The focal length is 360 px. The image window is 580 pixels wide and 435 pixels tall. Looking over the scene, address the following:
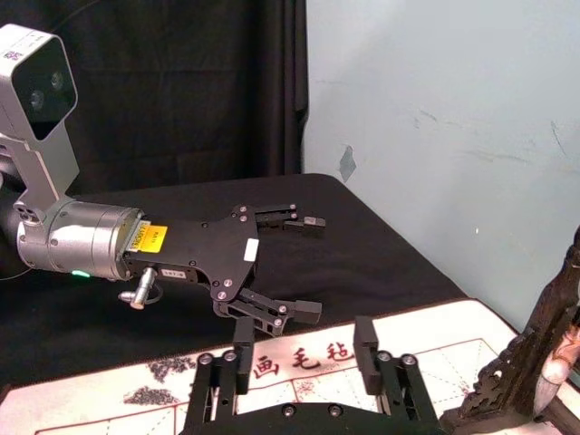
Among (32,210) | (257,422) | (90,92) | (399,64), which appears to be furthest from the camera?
(90,92)

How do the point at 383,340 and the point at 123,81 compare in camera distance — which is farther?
the point at 123,81

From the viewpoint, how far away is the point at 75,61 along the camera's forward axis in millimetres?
651

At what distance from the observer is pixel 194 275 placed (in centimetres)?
26.4

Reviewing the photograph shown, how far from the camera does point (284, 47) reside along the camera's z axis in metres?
0.752

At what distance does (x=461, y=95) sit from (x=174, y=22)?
56.7 centimetres

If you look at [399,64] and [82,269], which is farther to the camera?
[399,64]

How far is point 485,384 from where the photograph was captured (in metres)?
0.248

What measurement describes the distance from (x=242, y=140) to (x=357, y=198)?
1.143 feet

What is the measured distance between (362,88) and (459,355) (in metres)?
0.427

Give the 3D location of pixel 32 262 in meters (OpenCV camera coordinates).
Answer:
(-0.188, 0.033, 0.260)

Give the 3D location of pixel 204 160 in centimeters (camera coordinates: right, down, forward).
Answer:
(-19.4, -13.3, 83.2)

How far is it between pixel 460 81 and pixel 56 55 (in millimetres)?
384

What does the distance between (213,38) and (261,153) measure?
0.873 ft

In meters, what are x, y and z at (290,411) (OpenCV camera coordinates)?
(0.001, 0.056, 0.103)

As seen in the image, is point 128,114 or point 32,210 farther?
point 128,114

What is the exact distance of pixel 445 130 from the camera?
0.427m

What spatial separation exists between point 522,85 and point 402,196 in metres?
0.223

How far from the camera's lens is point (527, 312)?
0.354 metres

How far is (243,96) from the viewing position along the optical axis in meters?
0.809

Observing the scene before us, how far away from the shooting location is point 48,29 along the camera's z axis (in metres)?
0.615

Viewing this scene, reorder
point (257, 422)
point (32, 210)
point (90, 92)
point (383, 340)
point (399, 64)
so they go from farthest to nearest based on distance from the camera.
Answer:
point (90, 92) → point (399, 64) → point (383, 340) → point (32, 210) → point (257, 422)

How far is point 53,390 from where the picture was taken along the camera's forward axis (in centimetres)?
30.3
